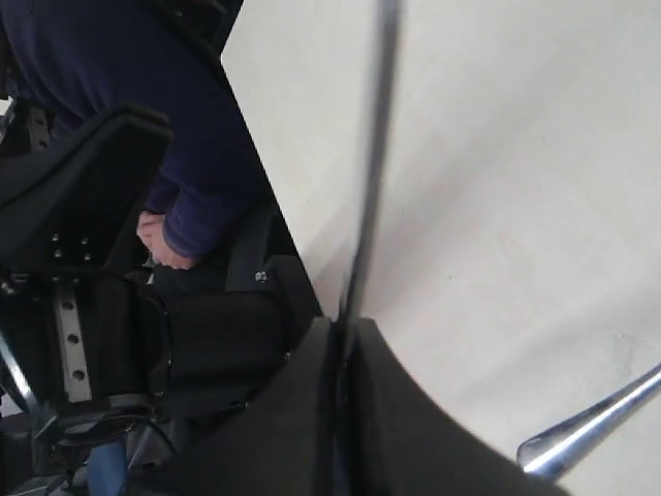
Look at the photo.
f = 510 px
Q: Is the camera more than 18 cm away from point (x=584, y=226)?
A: Yep.
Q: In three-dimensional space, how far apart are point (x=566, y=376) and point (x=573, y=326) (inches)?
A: My estimate is 0.9 in.
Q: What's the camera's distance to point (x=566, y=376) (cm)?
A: 23.1 cm, roughly.
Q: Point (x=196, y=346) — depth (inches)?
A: About 13.2 in from the camera.
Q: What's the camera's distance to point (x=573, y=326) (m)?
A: 0.231 m, roughly.
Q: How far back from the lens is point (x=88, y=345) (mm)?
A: Around 202 mm.
